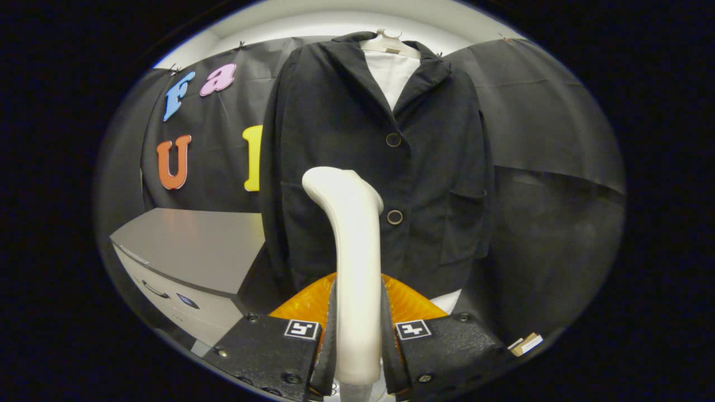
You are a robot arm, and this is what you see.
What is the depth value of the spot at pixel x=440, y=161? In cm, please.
roughly 26.1 centimetres
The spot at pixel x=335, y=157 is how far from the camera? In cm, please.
roughly 23.4 centimetres
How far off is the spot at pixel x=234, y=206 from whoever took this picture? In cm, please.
roughly 64.6 centimetres
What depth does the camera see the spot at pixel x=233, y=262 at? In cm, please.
roughly 20.1 centimetres
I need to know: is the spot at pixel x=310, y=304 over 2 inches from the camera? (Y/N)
Y
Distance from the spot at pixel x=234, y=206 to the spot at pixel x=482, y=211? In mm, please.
roughly 863 millimetres
